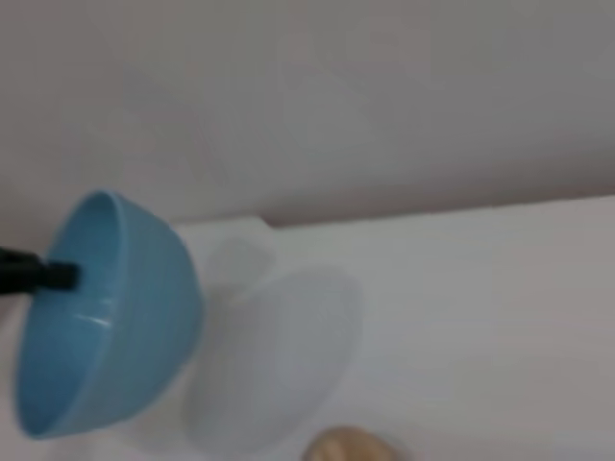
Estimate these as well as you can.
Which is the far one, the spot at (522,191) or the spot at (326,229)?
the spot at (326,229)
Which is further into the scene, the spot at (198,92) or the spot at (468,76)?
the spot at (198,92)
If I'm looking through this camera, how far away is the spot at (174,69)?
486 mm
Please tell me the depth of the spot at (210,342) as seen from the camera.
534 mm
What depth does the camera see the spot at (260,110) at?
486 mm
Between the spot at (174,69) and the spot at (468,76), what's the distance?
243 mm
